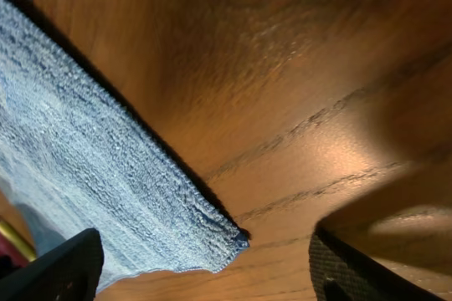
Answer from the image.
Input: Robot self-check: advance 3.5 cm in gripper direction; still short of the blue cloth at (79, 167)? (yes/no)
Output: Yes
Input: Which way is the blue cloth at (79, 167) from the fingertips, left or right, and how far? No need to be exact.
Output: 8 cm left
